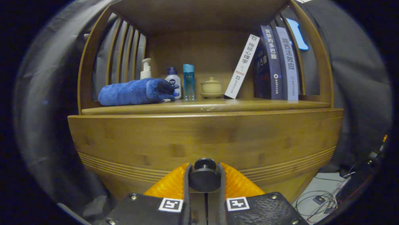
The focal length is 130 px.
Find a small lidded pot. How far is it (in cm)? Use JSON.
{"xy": [211, 86], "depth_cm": 41.3}
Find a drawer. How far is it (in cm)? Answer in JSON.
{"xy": [203, 142], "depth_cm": 16.6}
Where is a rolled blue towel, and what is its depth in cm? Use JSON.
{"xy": [133, 92], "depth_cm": 22.9}
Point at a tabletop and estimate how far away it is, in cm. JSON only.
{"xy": [207, 106], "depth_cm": 17.5}
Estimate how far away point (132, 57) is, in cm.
37.9
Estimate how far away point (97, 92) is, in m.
0.502
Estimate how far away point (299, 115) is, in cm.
16.5
